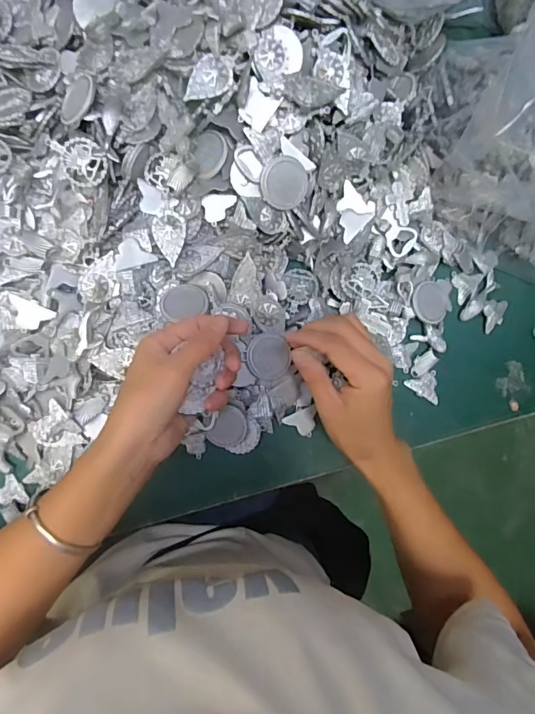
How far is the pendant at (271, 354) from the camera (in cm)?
39.5
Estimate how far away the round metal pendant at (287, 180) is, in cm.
36.7
